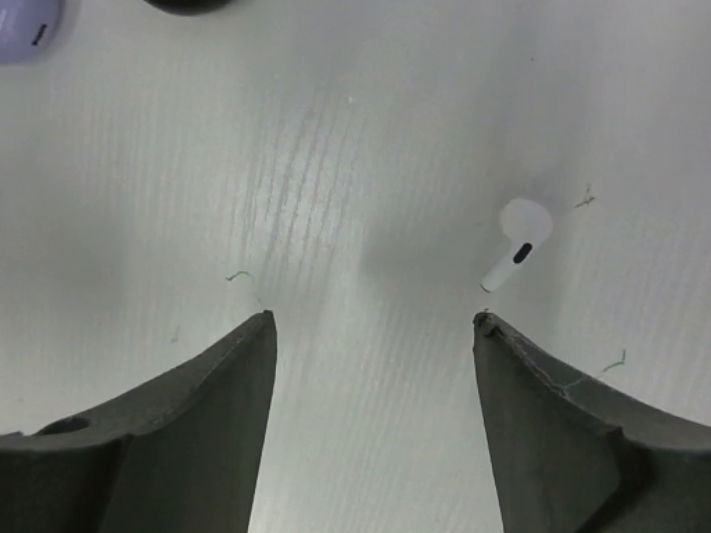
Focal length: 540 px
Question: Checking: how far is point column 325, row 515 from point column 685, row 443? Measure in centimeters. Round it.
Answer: ~18 centimeters

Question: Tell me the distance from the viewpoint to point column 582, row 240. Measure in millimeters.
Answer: ~173 millimeters

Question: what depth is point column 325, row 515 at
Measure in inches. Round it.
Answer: ~9 inches

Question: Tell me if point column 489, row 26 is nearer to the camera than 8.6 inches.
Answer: yes

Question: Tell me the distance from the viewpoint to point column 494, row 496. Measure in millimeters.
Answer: ~201 millimeters

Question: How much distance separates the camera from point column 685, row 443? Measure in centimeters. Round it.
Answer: ~6 centimeters

